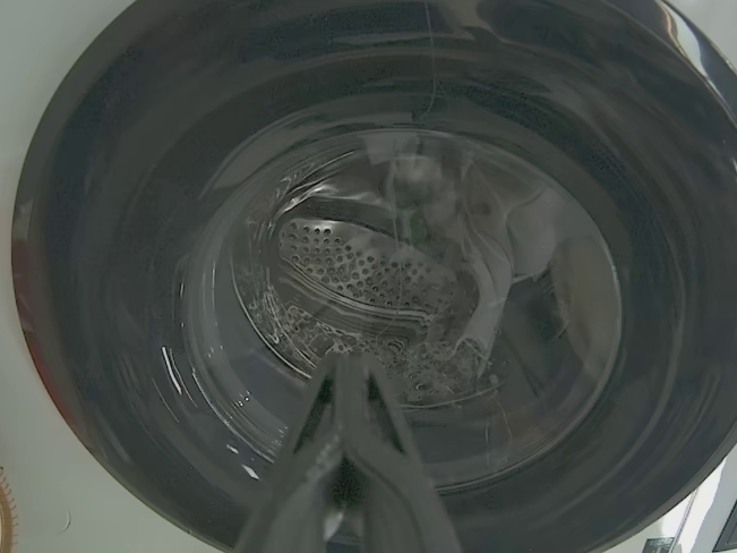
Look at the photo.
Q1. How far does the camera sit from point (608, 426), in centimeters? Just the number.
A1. 39

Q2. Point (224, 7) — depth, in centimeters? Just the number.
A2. 28

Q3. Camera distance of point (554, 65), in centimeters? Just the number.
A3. 28

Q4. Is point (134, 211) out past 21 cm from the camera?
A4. yes

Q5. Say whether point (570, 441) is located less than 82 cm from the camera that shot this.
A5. yes

